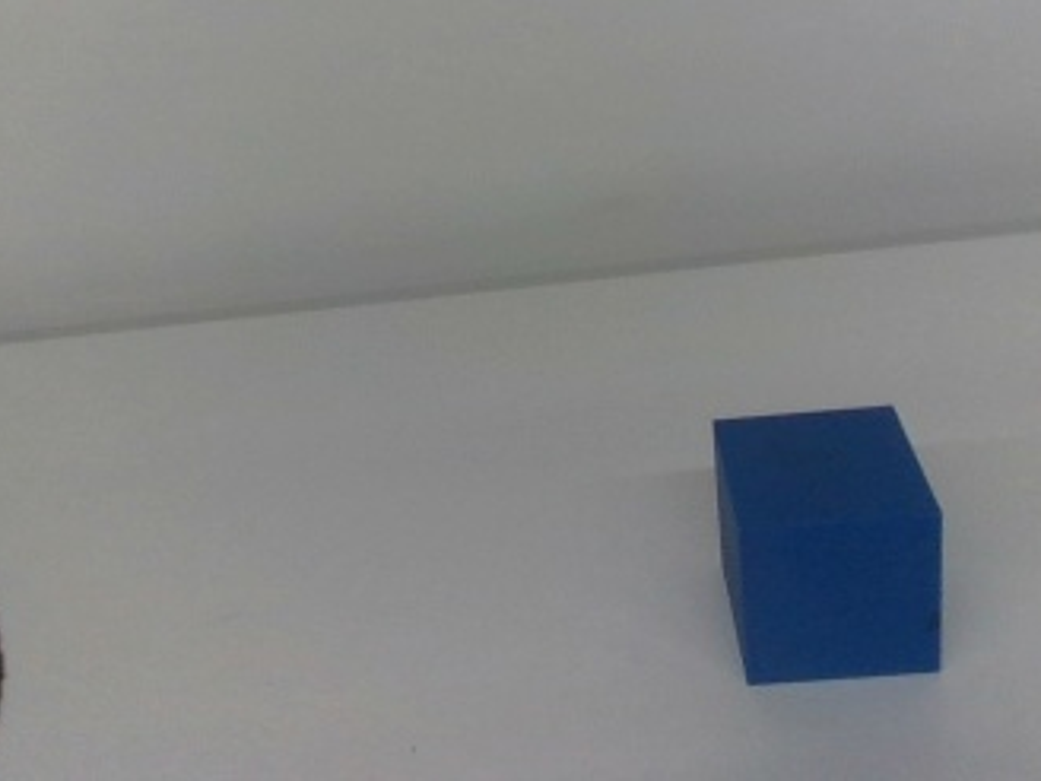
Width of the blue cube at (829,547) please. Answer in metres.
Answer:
From the image, the width of the blue cube at (829,547) is estimated at 0.053 metres.
